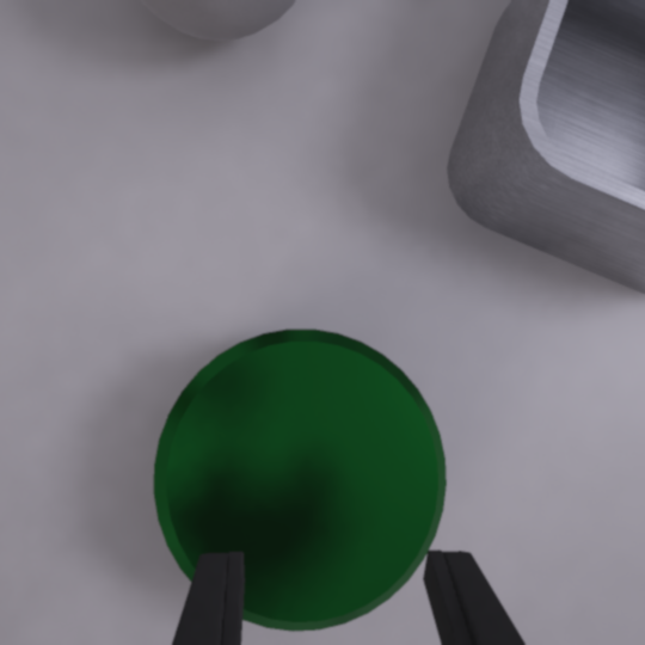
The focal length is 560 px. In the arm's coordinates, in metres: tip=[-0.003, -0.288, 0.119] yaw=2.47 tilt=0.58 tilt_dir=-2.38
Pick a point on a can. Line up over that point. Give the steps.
Can: pixel (302, 475)
Going straight down, the gripper lands at: (291, 493)
Error right in the picture ~ 0.003 m
Error up in the picture ~ 0.005 m
Picture right, in the arm's axes = (cos(yaw), sin(yaw)) = (cos(2.47), sin(2.47)) = (-0.783, 0.622)
Picture up, in the arm's axes = (-sin(yaw), cos(yaw)) = (-0.622, -0.783)
Move = error right * picture right + error up * picture up = 0.003 * (-0.783, 0.622) + 0.005 * (-0.622, -0.783) = (-0.005, -0.002) m
New position = tip + move = (-0.003, -0.288) + (-0.005, -0.002) = (-0.008, -0.290) m
Distance to move = sqrt((-0.005)**2 + (-0.002)**2) = 0.005 m
Lined up before the move (within 0.02 m)? 0.005 < 0.02, so yes
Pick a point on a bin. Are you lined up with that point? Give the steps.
Bin: pixel (602, 120)
Going straight down, the gripper lands at: (291, 493)
Error right in the picture ~ 0.124 m
Error up in the picture ~ 0.130 m
Picture right, in the arm's axes = (cos(yaw), sin(yaw)) = (cos(2.47), sin(2.47)) = (-0.783, 0.622)
Picture up, in the arm's axes = (-sin(yaw), cos(yaw)) = (-0.622, -0.783)
Move = error right * picture right + error up * picture up = 0.124 * (-0.783, 0.622) + 0.130 * (-0.622, -0.783) = (-0.178, -0.025) m
New position = tip + move = (-0.003, -0.288) + (-0.178, -0.025) = (-0.181, -0.313) m
Distance to move = sqrt((-0.178)**2 + (-0.025)**2) = 0.180 m
Lined up (within 0.02 m)? 0.180 >= 0.02, so no
